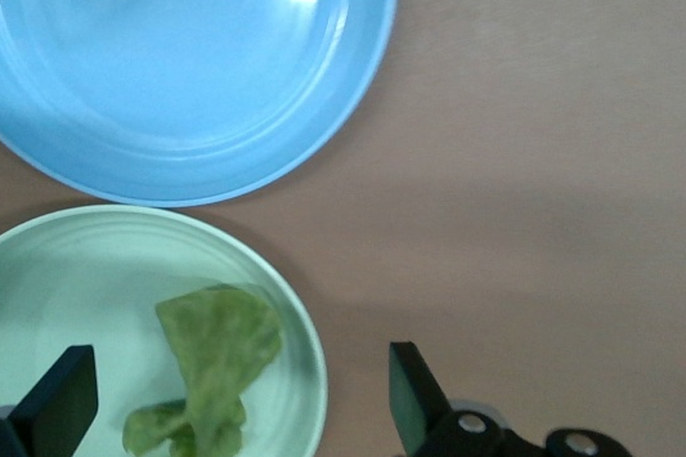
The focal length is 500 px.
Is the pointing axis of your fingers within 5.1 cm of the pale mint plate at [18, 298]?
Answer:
No.
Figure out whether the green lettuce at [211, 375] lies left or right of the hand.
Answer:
Left.
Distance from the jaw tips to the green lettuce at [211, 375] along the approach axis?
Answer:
Approximately 7.4 cm.
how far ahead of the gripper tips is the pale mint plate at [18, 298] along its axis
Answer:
Approximately 7.6 cm.
